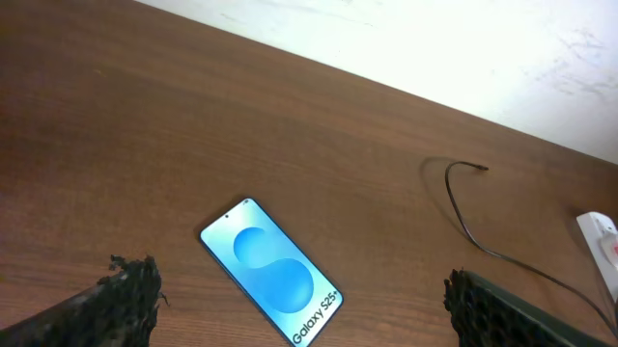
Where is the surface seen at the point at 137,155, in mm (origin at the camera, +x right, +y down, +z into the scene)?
(-196, -21, 354)

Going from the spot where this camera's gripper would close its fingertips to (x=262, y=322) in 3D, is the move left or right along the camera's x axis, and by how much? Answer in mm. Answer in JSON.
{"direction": "left", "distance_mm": 47}

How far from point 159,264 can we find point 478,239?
43.3cm

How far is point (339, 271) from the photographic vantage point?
365 millimetres

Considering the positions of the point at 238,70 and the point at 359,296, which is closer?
the point at 359,296

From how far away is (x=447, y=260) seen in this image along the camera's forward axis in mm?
428

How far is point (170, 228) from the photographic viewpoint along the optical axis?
0.325m

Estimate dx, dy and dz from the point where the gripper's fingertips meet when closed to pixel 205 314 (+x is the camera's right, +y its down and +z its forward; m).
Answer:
(-0.099, 0.100, 0.200)

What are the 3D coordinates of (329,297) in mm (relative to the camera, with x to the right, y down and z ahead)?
(21, 133, 338)

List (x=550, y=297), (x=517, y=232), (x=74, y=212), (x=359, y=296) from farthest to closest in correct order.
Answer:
(x=517, y=232)
(x=550, y=297)
(x=359, y=296)
(x=74, y=212)

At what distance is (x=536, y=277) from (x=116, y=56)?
67.9cm

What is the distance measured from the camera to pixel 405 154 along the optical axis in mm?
510

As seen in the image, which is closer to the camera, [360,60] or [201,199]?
[201,199]

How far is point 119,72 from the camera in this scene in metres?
0.403

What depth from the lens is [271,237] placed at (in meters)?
0.350

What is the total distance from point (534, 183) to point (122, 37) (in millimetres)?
741

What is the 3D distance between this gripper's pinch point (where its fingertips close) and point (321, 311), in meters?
0.258

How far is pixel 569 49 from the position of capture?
20.12 inches

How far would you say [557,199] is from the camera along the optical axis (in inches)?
23.42

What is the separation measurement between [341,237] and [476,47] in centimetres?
39.5

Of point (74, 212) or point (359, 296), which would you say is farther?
point (359, 296)

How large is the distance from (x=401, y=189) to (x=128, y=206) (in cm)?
35.5

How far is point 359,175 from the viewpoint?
0.453 meters

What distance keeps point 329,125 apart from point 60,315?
17.49 inches

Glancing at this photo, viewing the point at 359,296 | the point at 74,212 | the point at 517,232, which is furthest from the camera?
the point at 517,232

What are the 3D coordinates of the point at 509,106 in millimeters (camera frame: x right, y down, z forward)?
(397, -135, 620)

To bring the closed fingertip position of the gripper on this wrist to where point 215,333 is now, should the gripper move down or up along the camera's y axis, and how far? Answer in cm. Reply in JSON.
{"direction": "down", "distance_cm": 11.5}
